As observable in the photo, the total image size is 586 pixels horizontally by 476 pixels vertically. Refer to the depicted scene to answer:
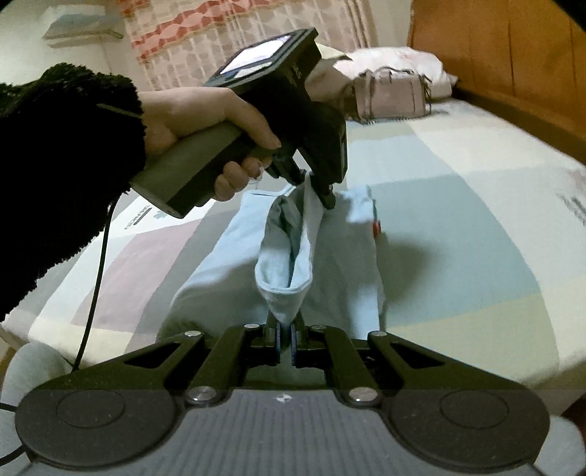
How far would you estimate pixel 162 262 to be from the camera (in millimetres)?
360

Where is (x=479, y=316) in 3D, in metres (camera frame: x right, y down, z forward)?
(0.149, 0.049, 0.165)

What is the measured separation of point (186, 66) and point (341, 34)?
1479 millimetres

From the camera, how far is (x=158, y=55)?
2026 mm

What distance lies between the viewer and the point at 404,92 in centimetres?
59.9

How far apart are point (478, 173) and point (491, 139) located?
20.4cm

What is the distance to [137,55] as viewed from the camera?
201.8 cm

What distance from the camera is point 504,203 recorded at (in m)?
0.25

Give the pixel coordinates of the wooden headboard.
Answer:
(513, 55)

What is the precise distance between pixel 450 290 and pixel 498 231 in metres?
0.10

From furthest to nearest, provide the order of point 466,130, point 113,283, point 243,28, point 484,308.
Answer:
point 243,28, point 466,130, point 113,283, point 484,308

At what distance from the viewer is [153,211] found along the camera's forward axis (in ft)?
1.83

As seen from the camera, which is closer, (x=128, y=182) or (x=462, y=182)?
(x=128, y=182)

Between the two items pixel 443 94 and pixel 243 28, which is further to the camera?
pixel 243 28

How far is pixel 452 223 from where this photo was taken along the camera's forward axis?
254 millimetres

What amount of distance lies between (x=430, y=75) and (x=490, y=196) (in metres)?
0.69

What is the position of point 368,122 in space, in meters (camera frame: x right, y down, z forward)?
(0.230, -0.352, 0.659)

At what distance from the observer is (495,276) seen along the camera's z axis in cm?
18.3
